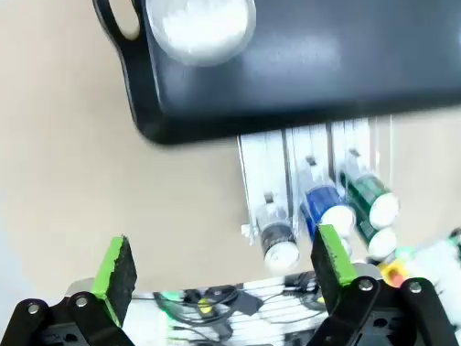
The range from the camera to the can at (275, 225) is 469 millimetres.
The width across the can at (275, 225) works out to 50 millimetres.
